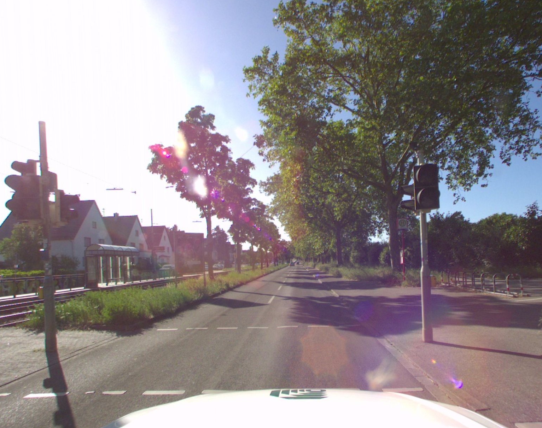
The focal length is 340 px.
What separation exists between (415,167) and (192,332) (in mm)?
5627

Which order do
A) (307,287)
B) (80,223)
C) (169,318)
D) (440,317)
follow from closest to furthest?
(440,317) < (169,318) < (307,287) < (80,223)

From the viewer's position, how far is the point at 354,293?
14.0 meters

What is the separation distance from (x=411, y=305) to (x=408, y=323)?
2.29 meters

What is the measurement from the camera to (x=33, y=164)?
6.46 meters

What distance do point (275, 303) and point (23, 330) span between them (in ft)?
24.0

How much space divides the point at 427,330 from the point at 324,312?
3.50 m

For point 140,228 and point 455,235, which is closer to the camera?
point 455,235

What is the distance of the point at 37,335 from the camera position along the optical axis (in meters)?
7.45

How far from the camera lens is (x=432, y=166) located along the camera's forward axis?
560 cm

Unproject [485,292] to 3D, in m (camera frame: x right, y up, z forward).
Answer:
(7.28, -2.59, 10.87)

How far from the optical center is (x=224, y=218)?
20.5 metres

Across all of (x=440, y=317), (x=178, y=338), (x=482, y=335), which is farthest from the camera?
(x=440, y=317)

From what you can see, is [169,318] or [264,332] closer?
[264,332]

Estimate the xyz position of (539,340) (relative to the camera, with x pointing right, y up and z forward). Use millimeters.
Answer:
(4308, -1978, 5000)

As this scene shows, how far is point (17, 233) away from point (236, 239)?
96.3ft

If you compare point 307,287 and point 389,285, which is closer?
point 389,285

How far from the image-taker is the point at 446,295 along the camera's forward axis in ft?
36.3

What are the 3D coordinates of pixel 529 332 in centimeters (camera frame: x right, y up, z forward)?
(458, -205, 556)

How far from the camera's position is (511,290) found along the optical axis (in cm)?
1103

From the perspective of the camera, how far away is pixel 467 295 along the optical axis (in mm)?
10553

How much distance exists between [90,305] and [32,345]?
2.43 m

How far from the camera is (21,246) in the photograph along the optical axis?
41.5 m
